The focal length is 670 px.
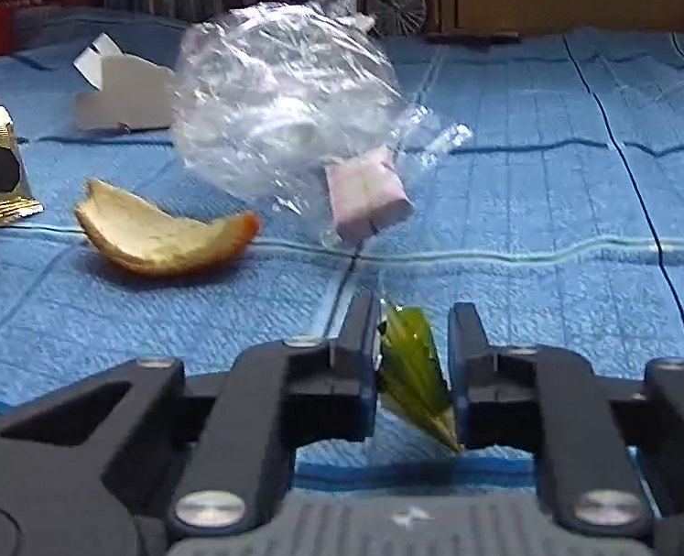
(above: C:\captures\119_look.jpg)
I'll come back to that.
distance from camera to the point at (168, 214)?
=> Approx. 26.0 centimetres.
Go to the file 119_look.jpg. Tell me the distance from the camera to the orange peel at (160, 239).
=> Approx. 24.6 centimetres.
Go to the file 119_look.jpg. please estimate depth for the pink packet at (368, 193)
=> Approx. 23.7 centimetres.
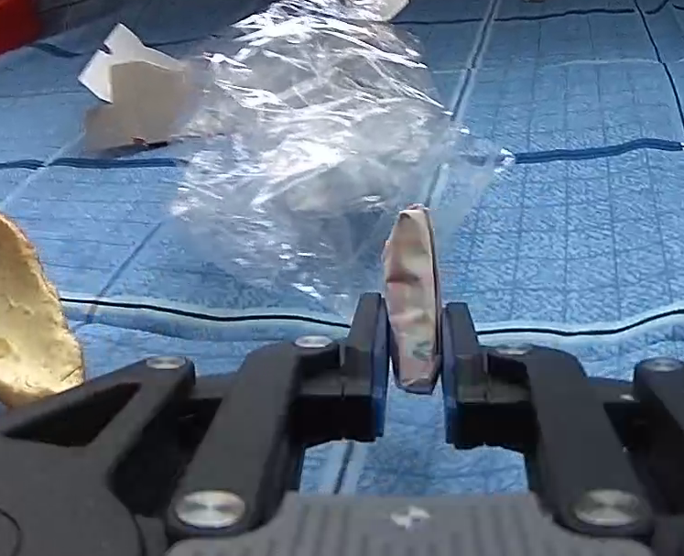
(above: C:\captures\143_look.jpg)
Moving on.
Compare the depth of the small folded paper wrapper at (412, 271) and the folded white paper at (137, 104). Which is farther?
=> The folded white paper.
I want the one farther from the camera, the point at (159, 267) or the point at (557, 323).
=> The point at (159, 267).
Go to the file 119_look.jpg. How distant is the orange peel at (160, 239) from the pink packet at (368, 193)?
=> Approx. 7.8 centimetres.
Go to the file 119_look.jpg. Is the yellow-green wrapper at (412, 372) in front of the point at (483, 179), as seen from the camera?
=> Yep.
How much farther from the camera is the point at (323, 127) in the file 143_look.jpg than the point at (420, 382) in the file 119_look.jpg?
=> 10.8 centimetres.
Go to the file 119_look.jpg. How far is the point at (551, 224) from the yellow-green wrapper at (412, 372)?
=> Approx. 15.1 centimetres.
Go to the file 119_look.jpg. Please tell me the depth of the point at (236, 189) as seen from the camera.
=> Approx. 26.7 centimetres.
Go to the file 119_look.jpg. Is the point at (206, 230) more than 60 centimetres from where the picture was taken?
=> Nope.
